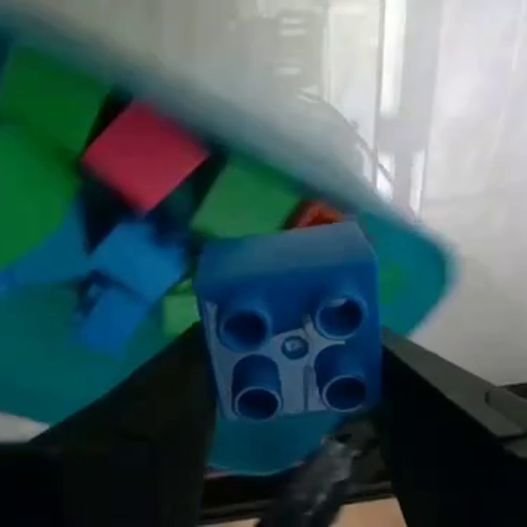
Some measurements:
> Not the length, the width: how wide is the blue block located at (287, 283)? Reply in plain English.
In reality, the blue block located at (287, 283) is 1.2in wide.
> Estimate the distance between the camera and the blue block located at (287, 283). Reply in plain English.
The blue block located at (287, 283) lies at roughly 3.2in from the camera.
